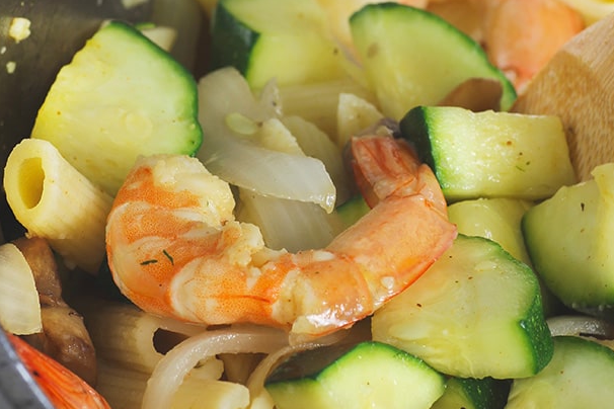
Question: I need the width of the zucchini slice located at [119, 105]. Use inches. Tell me briefly.
Answer: Approximately 1.0 inches.

Question: How much jaw opening does the sliced onion located at [244, 148] require, in inches? Tell me briefly.
Answer: Just about 0.5 inches.

Question: Tell me how far into the scene the zucchini slice located at [119, 105] sits, measured from the camera. Use inches. Tell me briefly.
Answer: About 11.8 inches.

Question: Measure longest side of the shrimp located at [257, 278]. Use inches. Tell me briefly.
Answer: close to 1.8 inches

